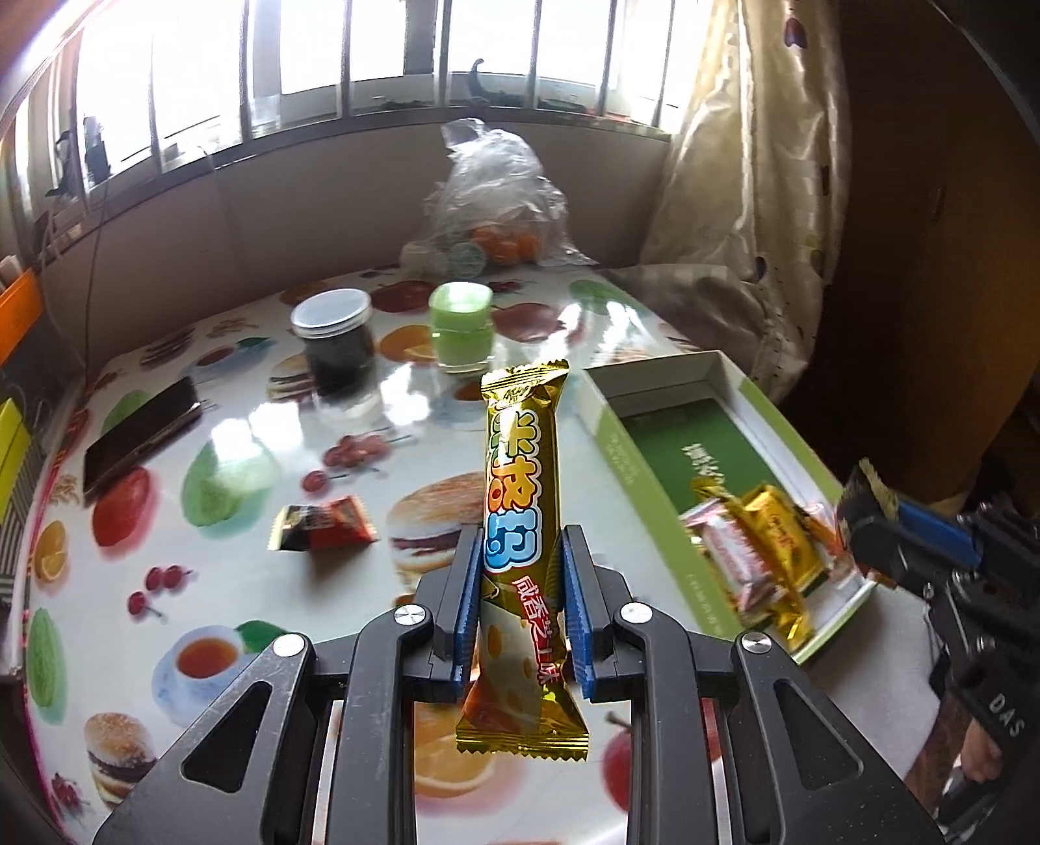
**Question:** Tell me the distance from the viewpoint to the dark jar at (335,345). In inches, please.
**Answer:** It's 11.9 inches away.

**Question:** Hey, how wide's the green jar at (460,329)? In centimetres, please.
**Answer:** Probably around 5.1 centimetres.

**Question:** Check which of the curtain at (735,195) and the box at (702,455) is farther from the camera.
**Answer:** The curtain, it's more distant.

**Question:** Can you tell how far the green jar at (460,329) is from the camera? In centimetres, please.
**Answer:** Depth: 30.6 centimetres.

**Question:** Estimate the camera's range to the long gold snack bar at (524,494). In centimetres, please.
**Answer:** The depth is 11.4 centimetres.

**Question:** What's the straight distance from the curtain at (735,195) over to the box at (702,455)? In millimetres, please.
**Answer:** Just about 602 millimetres.

